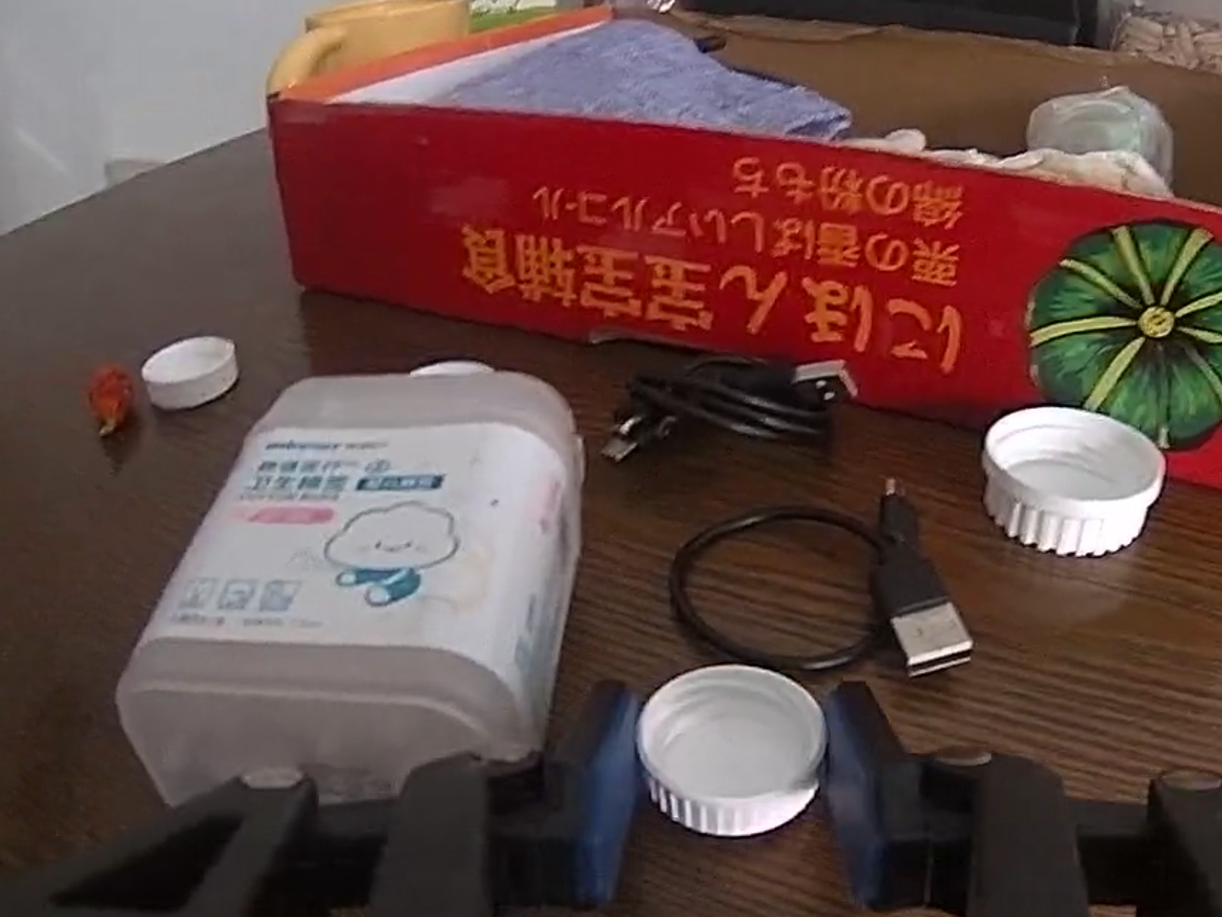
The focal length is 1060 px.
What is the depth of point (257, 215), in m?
0.451
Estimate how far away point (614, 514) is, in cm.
23.9
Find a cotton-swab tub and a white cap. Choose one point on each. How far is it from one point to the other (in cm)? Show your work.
Cotton-swab tub: at (366, 571), depth ~ 15.2 cm
White cap: at (729, 745), depth ~ 15.4 cm
Offset in the image plane ~ 6.0 cm
Depth offset = 15.4 - 15.2 = 0.2 cm
Total distance = sqrt(offset in the image plane**2 + depth offset**2) = sqrt(6.0**2 + 0.2**2) = 6.0 cm
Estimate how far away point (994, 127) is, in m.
0.445
